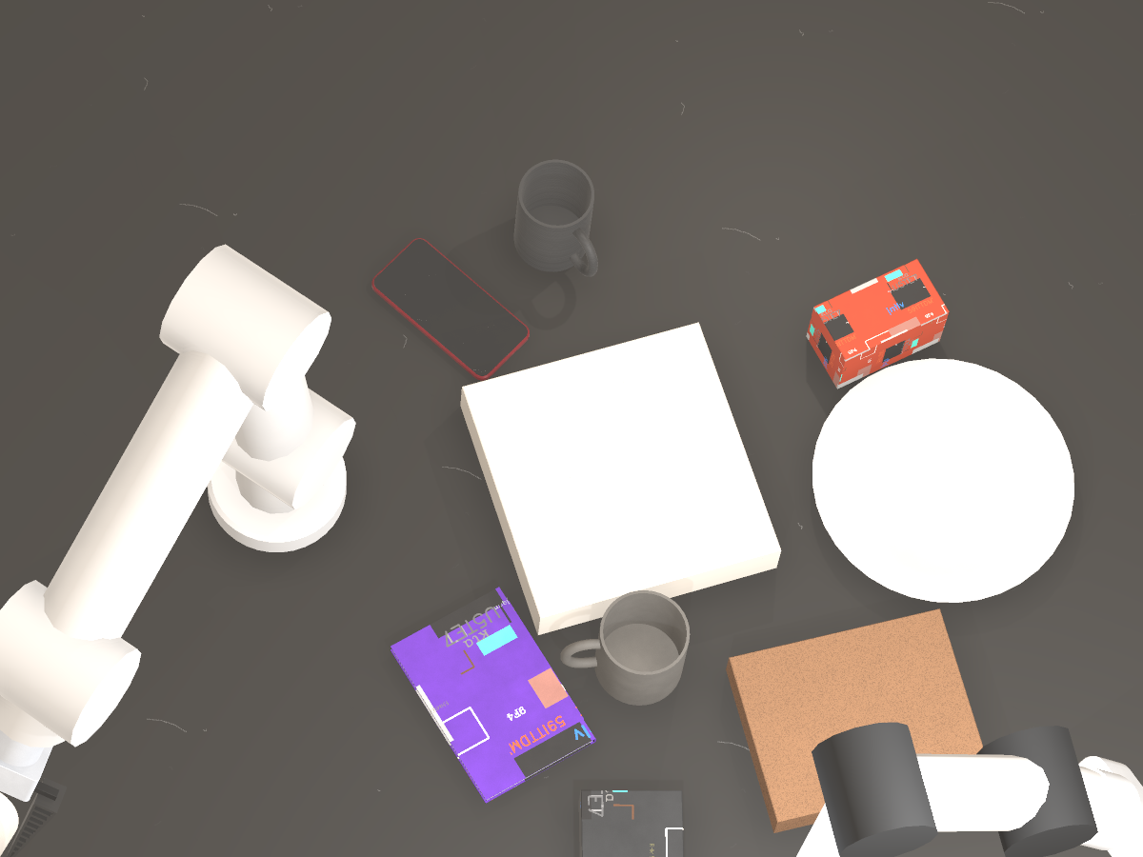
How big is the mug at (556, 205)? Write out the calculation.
Real size ≈ 11.7 cm
Edge pixels: (556, 160), (556, 270)
Size in pixels = 270 − 160 = 110 px
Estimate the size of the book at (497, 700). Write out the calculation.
Real size ≈ 18.3 cm
Edge pixels: (445, 616), (541, 772)
Size in pixels = √((541 − 445)² + (772 − 616)²) = 183 px
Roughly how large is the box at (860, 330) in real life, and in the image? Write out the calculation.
Real size ≈ 13.6 cm
Edge pixels: (816, 352), (938, 294)
Size in pixels = √((938 − 816)² + (352 − 294)²) = 135 px
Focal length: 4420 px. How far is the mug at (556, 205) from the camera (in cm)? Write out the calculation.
Depth = focal length × real size / size in pixels = 4420 × 11.7 / 110 = 470.1 cm
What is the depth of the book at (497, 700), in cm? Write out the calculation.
Depth = focal length × real size / size in pixels = 4420 × 18.3 / 183 = 442.0 cm
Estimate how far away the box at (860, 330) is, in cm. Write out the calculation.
Depth = focal length × real size / size in pixels = 4420 × 13.6 / 135 = 445.3 cm
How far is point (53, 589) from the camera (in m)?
3.937
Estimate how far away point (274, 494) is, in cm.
423.6
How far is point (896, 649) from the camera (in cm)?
431.8
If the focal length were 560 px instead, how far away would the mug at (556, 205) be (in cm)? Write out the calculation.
Depth = focal length × real size / size in pixels = 560 × 11.7 / 110 = 59.6 cm
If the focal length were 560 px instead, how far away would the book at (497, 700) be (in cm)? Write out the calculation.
Depth = focal length × real size / size in pixels = 560 × 18.3 / 183 = 56.0 cm
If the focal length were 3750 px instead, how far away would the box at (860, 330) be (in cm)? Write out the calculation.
Depth = focal length × real size / size in pixels = 3750 × 13.6 / 135 = 377.8 cm
